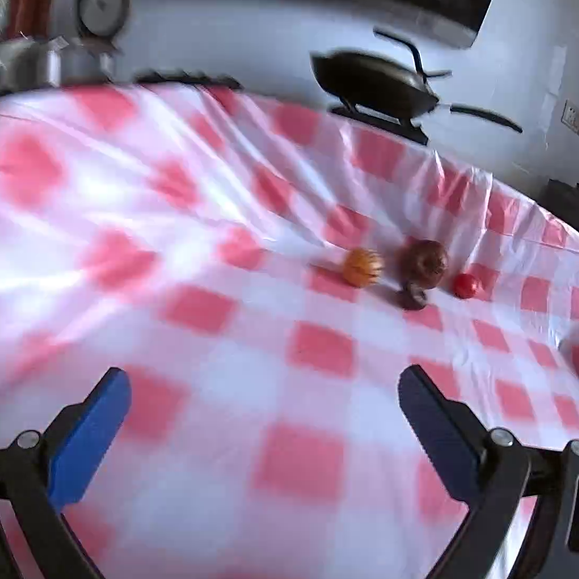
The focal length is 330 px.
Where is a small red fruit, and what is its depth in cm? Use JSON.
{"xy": [465, 286], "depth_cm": 39.6}
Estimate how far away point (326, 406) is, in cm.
22.4
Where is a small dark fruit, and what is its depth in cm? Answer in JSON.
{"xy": [413, 297], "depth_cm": 34.0}
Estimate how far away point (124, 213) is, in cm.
25.5
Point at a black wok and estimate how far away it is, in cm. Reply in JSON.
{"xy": [376, 83], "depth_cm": 52.1}
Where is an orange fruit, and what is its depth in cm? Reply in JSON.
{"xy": [363, 267], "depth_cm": 35.0}
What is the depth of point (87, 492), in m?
0.133
